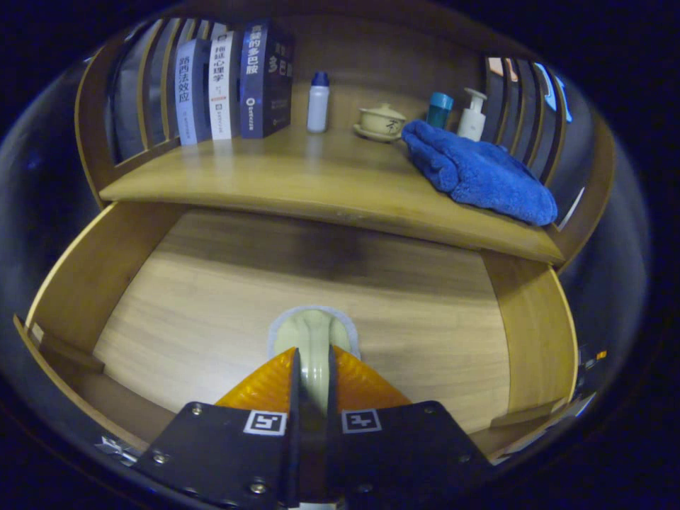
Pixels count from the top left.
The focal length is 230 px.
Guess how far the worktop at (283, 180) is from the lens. About 7.0 in.
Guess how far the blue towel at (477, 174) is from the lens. About 6.6 in.
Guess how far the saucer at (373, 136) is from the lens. About 12.6 in.
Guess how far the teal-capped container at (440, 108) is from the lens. About 11.0 in.
